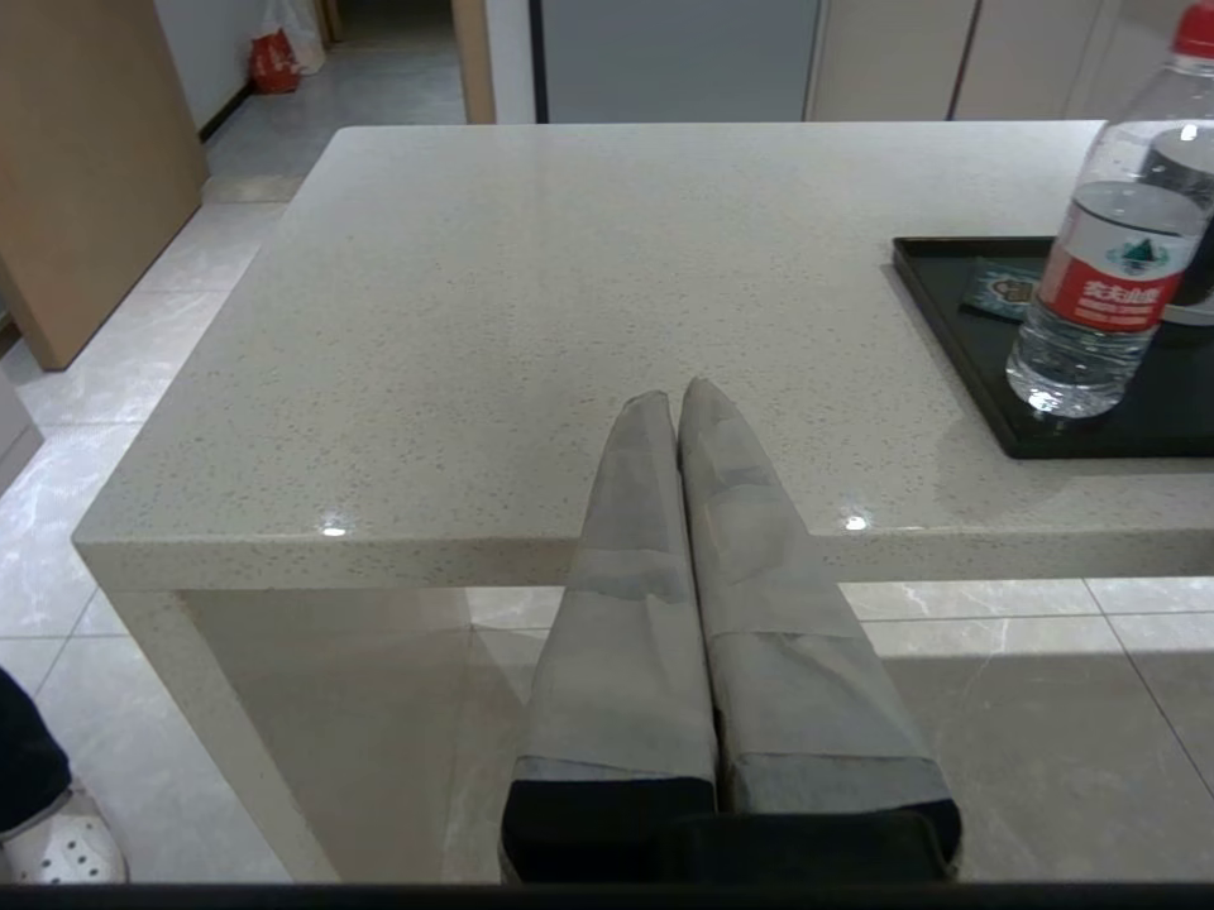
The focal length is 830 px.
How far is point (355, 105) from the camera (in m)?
4.43
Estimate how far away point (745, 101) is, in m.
2.18
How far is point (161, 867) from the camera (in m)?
1.26
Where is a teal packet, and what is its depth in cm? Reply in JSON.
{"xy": [999, 295], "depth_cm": 60.4}
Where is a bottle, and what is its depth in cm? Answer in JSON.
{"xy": [1162, 156], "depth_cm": 39.9}
